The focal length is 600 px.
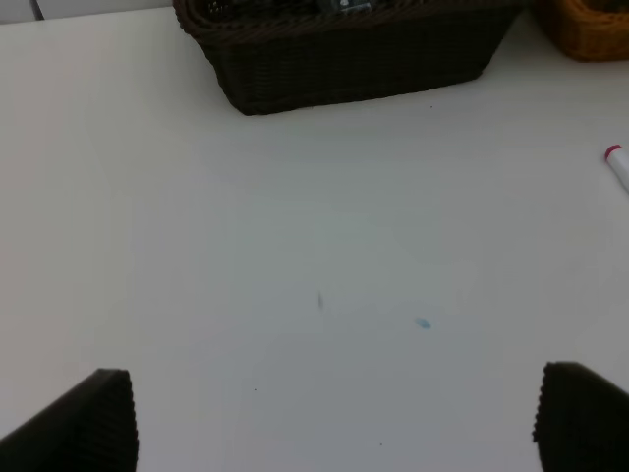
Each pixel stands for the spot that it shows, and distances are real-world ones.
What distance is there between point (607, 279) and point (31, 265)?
0.370 metres

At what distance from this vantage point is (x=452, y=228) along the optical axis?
1.352ft

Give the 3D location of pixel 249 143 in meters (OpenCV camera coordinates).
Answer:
(-0.050, -0.070, 0.469)

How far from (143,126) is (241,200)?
0.377 feet

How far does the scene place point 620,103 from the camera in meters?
0.493

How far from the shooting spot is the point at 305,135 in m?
0.474

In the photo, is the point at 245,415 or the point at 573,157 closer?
the point at 245,415

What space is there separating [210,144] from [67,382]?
8.20 inches

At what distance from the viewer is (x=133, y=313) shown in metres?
0.368

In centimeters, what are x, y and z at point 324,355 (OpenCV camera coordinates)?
(0.7, 7.2, 35.0)

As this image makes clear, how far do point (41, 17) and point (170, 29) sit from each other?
0.125 m

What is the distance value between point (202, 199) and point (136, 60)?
182mm

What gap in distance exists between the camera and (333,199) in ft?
1.414

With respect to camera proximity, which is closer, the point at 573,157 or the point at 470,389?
the point at 470,389

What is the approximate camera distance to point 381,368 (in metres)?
0.344

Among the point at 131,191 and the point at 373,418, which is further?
the point at 131,191

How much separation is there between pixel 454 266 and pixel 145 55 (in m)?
0.336

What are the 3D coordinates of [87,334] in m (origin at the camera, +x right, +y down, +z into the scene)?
(-0.134, 0.061, 0.358)

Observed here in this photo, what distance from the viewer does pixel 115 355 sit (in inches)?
13.76

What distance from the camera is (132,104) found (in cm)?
49.7

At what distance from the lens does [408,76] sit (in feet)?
1.583
